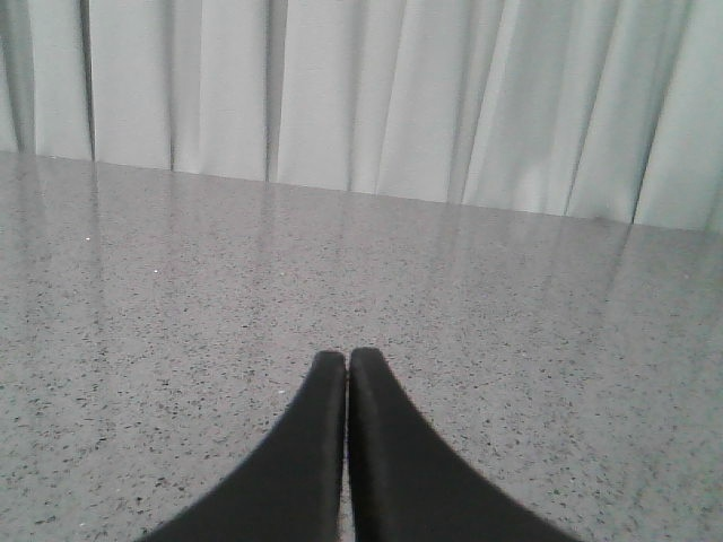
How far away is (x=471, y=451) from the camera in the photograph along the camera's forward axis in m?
0.299

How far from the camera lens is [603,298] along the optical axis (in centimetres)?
50.8

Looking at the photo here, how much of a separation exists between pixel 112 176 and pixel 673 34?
2.416 ft

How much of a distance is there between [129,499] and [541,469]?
0.203 meters

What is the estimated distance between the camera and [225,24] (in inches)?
27.63

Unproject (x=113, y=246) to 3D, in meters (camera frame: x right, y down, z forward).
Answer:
(-0.217, 0.003, 0.514)

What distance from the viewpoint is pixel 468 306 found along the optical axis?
0.466m

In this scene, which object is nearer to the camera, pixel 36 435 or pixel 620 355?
pixel 36 435

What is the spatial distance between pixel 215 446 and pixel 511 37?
23.73 inches

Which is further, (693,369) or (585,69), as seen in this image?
(585,69)

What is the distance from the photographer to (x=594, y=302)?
1.642 feet

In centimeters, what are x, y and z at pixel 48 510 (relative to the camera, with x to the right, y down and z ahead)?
(-12.8, 11.5, 23.7)

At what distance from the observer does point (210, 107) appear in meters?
0.744

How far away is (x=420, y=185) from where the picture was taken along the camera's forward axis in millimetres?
773

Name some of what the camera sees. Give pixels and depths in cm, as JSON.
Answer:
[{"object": "grey speckled counter", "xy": [508, 340], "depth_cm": 41.8}]

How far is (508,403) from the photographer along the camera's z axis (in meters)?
0.342

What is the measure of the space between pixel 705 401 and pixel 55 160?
2.562 ft

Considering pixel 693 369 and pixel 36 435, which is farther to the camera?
pixel 693 369
